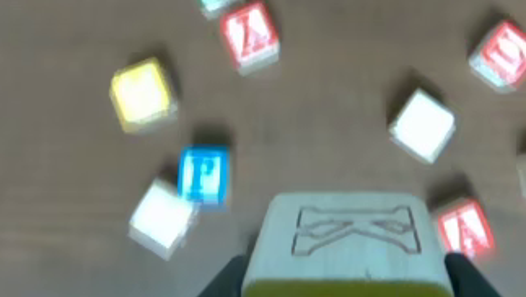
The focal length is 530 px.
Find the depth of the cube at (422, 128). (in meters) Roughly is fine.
0.34 m.
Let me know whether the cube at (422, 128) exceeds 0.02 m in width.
Yes.
